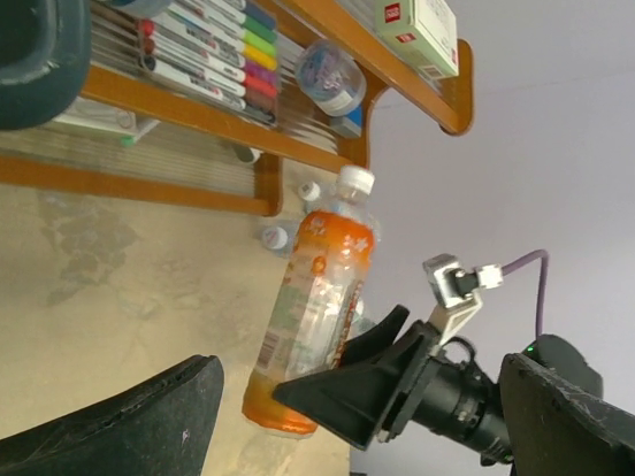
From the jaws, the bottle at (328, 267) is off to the left as seen in the photo.
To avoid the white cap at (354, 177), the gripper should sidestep right.
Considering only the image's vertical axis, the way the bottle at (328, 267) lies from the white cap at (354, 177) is down.
